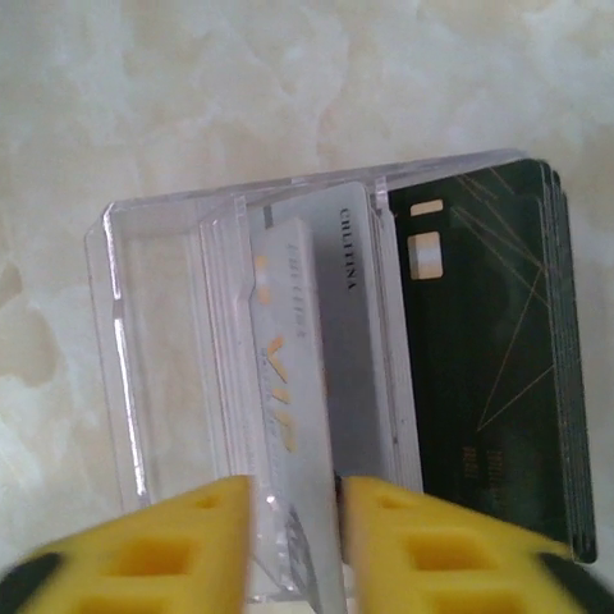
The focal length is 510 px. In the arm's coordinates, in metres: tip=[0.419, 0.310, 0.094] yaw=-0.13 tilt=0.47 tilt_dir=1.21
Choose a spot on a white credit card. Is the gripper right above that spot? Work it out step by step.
White credit card: pixel (307, 572)
Spot straight below the gripper: (300, 500)
Gap right in the image ≈ 0.002 m
Gap up in the image ≈ -0.017 m
Image right, in the arm's axes = (cos(yaw), sin(yaw)) = (cos(-0.13), sin(-0.13)) = (0.992, -0.130)
Image up, in the arm's axes = (-sin(yaw), cos(yaw)) = (0.130, 0.992)
Move = gap right · image right + gap up · image up = 0.002 · (0.992, -0.130) + (-0.017) · (0.130, 0.992) = (0.000, -0.017) m
Goal = tip + move = (0.419, 0.310) + (0.000, -0.017) = (0.419, 0.293) m
Length of the move = √(0.000² + (-0.017)²) = 0.017 m
Lined up (within 0.02 m)? 0.017 < 0.02, so yes
